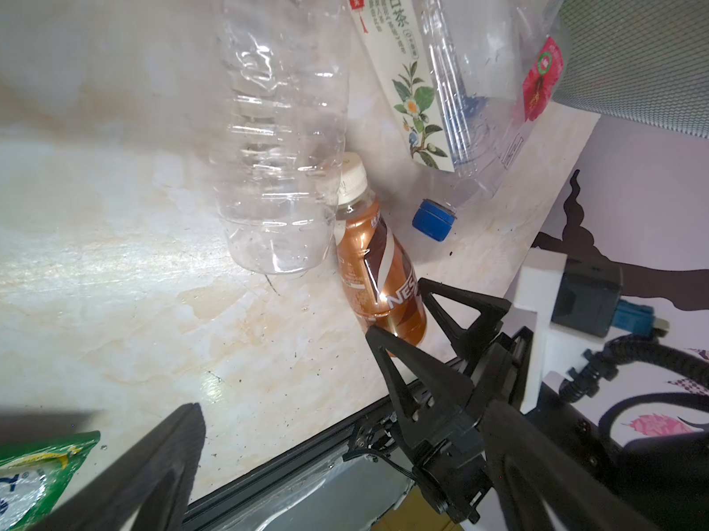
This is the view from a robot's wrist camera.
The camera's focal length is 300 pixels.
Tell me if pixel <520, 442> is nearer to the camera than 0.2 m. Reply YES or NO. YES.
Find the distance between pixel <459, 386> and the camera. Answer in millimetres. It's 188 mm away.
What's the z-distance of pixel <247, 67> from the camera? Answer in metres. Looks like 0.138 m.
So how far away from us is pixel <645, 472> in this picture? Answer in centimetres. Approximately 16.9 cm.
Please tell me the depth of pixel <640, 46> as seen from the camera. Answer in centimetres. That's 20.8 cm.
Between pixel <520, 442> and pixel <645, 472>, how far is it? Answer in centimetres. Estimated: 15.3 cm.
